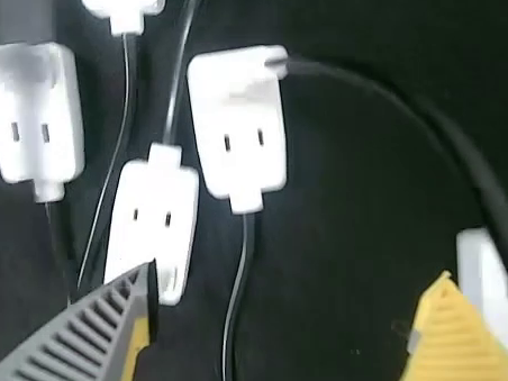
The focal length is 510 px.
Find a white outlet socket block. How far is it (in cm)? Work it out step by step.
Location: (156, 194)
Edge pixels: (112, 217), (194, 228)
Apparent size = √((194 − 112)² + (228 − 217)²) = 83 px
Real size ≈ 2.9 cm
Depth = focal length × real size / apparent size = 510 × 2.9 / 83 = 17.8 cm
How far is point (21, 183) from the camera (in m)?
0.198
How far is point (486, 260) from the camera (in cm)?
17.7
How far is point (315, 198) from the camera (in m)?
0.192
